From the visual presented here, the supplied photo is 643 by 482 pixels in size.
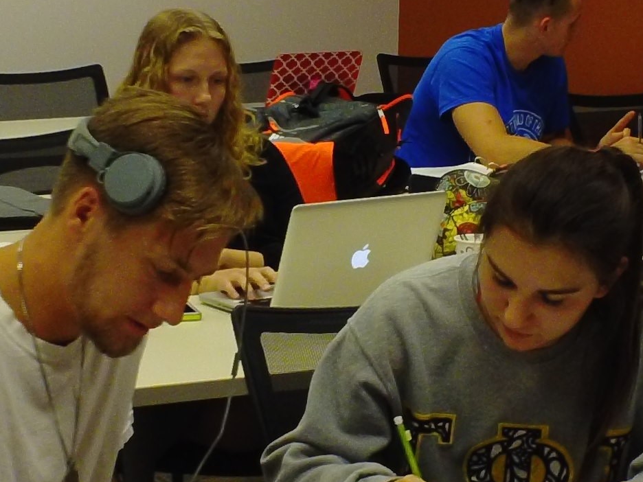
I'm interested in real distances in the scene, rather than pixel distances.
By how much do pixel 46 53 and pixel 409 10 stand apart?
201 cm

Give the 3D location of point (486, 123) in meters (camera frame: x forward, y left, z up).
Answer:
(4.21, -0.47, 0.34)

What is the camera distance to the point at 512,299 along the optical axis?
1818mm

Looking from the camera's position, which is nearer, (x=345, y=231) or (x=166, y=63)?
(x=345, y=231)

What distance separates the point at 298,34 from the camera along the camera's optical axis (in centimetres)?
774

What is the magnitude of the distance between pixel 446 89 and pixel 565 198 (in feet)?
8.44

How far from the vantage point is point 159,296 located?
55.7 inches

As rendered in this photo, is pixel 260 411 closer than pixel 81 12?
Yes

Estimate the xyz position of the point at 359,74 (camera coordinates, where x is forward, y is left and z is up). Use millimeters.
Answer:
(7968, -206, 904)

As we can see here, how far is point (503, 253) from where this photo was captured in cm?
183

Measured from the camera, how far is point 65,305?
145 centimetres

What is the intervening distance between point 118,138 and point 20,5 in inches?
231

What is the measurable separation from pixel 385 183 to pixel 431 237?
82cm

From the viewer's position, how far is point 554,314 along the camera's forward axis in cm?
183

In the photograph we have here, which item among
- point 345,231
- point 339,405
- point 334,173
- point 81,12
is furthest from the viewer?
point 81,12

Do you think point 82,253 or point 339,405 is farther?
point 339,405

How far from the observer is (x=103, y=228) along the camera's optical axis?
141 cm

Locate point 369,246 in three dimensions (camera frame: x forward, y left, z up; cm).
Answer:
(259, -9, -1)

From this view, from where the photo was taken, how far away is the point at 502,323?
1.85m

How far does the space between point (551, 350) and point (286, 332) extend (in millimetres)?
400

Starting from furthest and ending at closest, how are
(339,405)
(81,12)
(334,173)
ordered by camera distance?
(81,12) → (334,173) → (339,405)

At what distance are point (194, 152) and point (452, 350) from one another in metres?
0.63

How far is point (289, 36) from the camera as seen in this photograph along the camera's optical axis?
25.3 feet
